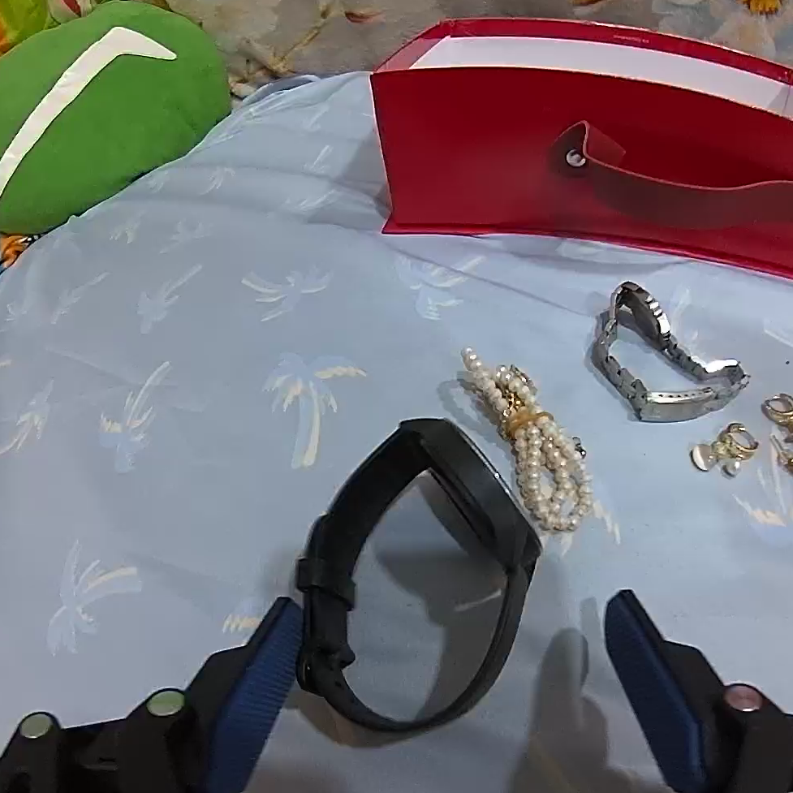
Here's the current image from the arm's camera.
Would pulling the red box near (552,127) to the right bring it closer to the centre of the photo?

no

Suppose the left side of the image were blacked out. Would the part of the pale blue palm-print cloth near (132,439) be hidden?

yes

